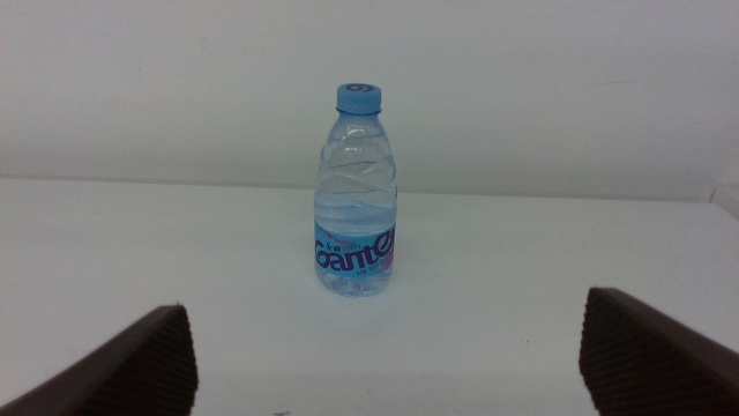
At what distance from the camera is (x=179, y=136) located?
635mm

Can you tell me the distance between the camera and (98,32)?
573 mm

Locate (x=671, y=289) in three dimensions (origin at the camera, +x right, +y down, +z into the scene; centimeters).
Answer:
(28.0, 7.6, 48.6)

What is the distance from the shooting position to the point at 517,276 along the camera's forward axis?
19.07 inches

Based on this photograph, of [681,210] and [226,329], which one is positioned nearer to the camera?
[226,329]

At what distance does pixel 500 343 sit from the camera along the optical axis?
1.321ft

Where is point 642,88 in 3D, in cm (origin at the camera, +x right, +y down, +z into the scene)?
(32.1, -14.0, 61.7)

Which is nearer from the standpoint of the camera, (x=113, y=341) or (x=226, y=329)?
(x=113, y=341)

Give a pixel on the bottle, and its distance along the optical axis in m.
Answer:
[356,191], 0.389 m

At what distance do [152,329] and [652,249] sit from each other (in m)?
0.563

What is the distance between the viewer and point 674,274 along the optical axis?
0.511m

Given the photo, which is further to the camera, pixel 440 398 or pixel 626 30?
pixel 626 30

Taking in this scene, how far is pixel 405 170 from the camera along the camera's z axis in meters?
0.665

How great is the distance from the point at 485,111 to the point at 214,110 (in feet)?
1.060

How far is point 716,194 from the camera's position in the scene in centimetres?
69.4

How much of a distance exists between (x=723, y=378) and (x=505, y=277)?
1.355ft

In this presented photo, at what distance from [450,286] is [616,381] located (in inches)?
14.23

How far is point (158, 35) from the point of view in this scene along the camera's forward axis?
0.577 m
